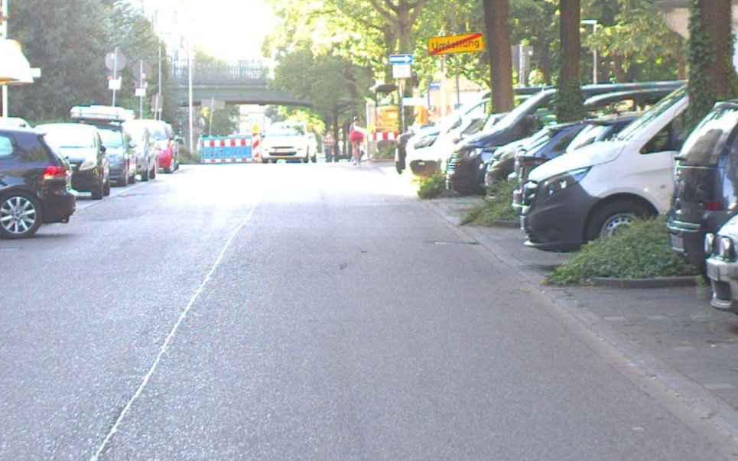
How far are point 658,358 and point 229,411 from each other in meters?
3.83

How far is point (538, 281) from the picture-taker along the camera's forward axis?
943 inches

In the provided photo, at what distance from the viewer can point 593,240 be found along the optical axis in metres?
24.9

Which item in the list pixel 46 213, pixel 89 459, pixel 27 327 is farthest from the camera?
pixel 46 213

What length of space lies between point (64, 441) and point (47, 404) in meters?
1.49

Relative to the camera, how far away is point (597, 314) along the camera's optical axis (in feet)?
66.0

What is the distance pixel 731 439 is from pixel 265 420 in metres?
2.38

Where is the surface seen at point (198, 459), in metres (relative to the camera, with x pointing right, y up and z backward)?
(-0.76, -1.02, -11.80)

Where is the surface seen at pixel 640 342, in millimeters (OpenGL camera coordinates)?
(1813, -742, -17518)

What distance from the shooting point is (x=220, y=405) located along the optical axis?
1388cm

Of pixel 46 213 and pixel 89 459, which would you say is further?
pixel 46 213

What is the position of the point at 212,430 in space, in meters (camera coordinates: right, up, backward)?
(-0.76, -0.96, -12.77)

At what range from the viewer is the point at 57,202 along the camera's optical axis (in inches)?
1338

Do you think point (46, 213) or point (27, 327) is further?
point (46, 213)

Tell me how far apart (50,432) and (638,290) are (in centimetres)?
992

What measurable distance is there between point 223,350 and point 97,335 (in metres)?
1.58

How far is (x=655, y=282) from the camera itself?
22.0 metres

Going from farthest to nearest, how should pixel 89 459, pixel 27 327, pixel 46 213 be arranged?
pixel 46 213 > pixel 27 327 > pixel 89 459

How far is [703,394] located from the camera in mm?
14388

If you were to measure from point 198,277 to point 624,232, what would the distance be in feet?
13.0

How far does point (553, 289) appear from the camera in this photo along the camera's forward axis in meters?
22.8

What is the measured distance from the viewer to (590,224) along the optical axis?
24735 mm
